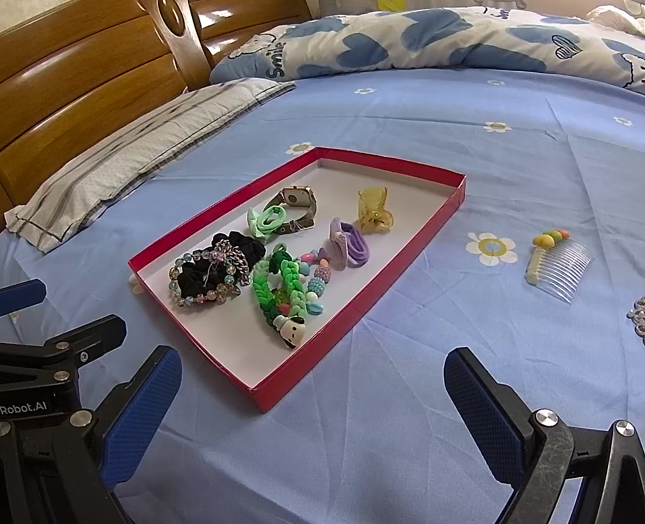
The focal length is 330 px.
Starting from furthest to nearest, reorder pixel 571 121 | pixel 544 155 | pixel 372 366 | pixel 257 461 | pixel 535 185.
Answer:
pixel 571 121 → pixel 544 155 → pixel 535 185 → pixel 372 366 → pixel 257 461

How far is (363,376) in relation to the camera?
0.191m

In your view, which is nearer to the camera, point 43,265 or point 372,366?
point 372,366

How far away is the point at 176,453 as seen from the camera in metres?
0.163

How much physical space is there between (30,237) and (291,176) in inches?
20.52

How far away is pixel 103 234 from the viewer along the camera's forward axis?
414 mm

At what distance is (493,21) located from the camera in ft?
2.194

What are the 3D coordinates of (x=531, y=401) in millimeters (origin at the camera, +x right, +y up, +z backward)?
(122, -82, -151)

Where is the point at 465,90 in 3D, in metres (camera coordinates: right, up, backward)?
(0.317, 0.373, -0.601)

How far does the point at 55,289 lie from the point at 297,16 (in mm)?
1699

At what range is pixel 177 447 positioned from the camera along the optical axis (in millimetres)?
166

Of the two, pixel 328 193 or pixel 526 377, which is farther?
pixel 328 193

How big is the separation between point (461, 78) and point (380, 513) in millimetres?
852

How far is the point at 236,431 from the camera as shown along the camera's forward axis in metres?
0.173

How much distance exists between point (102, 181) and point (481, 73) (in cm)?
91.3

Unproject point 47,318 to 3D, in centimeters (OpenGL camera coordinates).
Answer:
(-32.8, -7.0, -28.7)

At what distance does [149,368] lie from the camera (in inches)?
3.50

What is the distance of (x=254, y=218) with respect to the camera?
32.0cm

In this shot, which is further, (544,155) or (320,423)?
(544,155)

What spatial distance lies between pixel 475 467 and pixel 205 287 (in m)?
0.233

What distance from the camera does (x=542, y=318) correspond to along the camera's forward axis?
0.193 m

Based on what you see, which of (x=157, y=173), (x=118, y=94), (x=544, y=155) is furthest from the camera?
(x=118, y=94)

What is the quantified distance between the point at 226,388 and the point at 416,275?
6.39 inches
